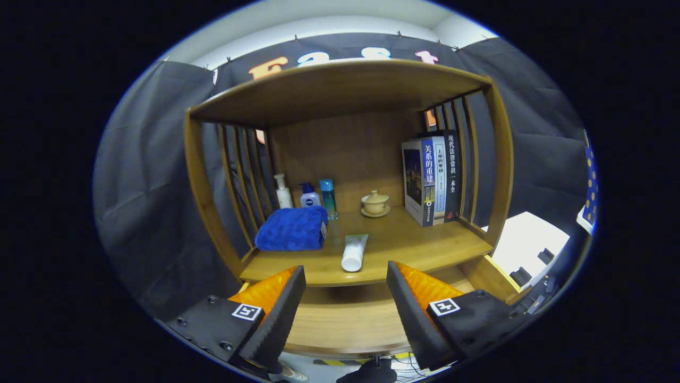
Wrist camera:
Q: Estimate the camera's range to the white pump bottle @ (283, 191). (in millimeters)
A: about 559 millimeters
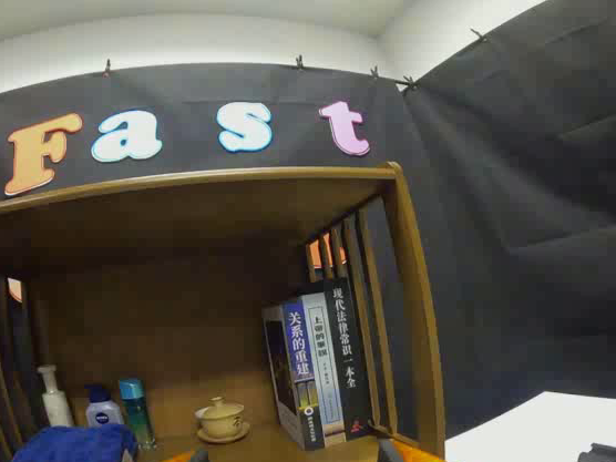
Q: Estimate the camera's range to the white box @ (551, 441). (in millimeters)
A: about 467 millimeters
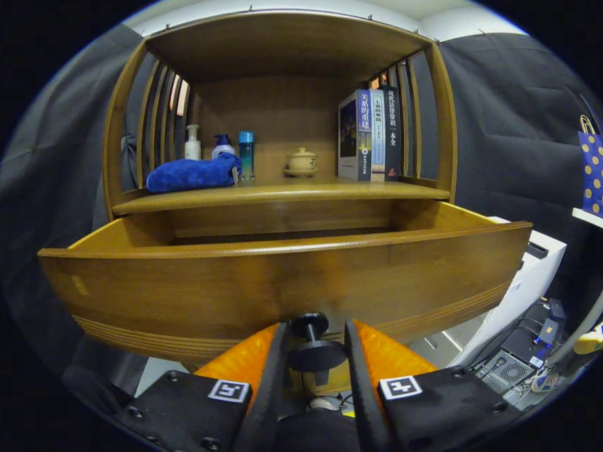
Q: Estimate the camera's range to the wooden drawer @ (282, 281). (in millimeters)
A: about 137 millimeters
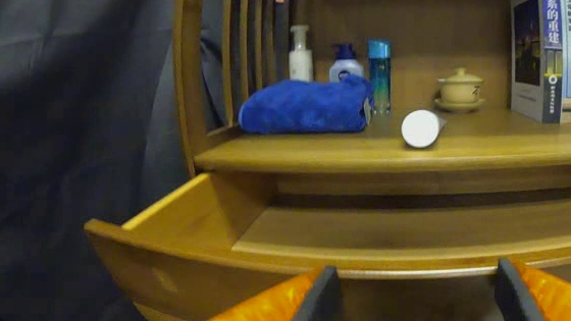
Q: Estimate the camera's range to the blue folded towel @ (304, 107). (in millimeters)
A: about 439 millimeters
